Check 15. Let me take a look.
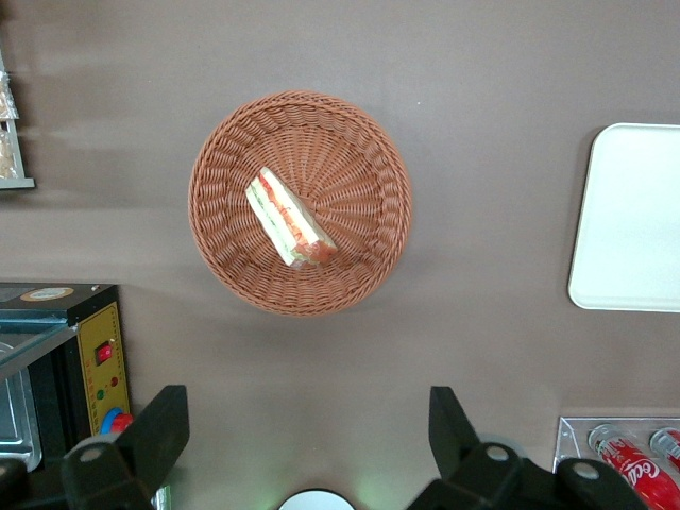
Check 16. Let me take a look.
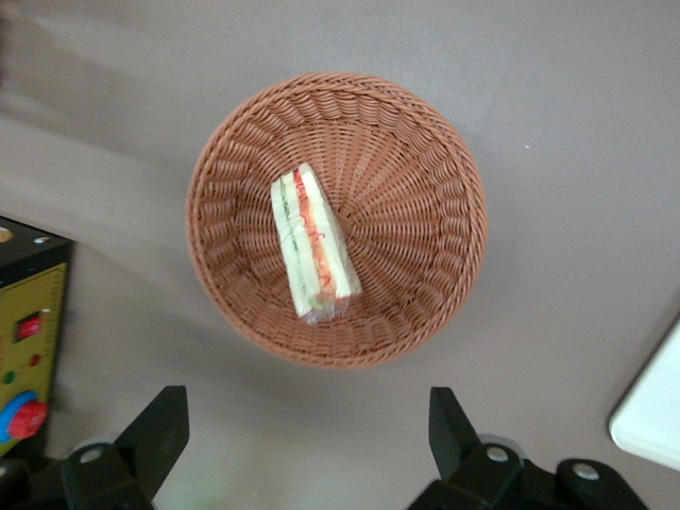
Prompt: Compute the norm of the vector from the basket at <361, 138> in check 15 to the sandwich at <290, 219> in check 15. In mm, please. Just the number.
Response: 147

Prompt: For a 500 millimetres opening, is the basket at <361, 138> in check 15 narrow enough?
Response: yes

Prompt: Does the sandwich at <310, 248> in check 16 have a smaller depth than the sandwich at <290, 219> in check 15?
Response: yes

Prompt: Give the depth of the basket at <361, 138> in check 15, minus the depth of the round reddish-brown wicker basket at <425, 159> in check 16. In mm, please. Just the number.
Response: 125

